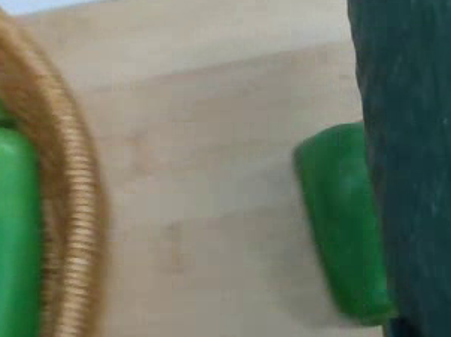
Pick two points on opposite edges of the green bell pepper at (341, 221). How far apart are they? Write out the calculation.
Physical size ≈ 7.5 cm
Opposite edges: (324, 130), (360, 323)
Apparent size = √((360 − 324)² + (323 − 130)²) = 196 px
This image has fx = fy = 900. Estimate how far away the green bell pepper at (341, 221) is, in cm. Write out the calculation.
Distance from the camera = focal length × physical size ÷ apparent size = 900 × 7.5 ÷ 196 = 34.4 cm
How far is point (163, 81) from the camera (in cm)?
41.0
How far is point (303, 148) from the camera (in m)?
0.347
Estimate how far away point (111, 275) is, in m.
0.392
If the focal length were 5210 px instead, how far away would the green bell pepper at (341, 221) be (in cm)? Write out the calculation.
Distance from the camera = focal length × physical size ÷ apparent size = 5210 × 7.5 ÷ 196 = 199.4 cm
